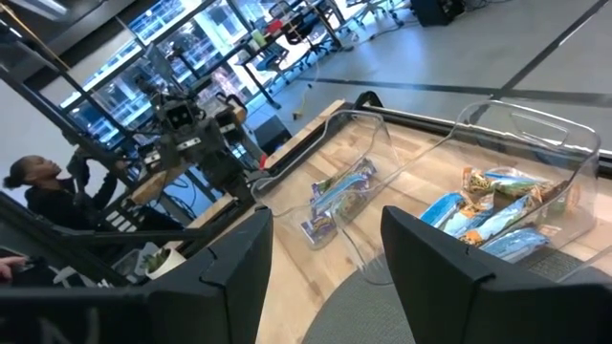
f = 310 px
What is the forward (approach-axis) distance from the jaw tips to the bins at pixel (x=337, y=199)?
About 16.0 inches, forward only.
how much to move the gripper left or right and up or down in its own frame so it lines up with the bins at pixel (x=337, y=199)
Shift 1.8 inches to the right and 7.3 inches down.
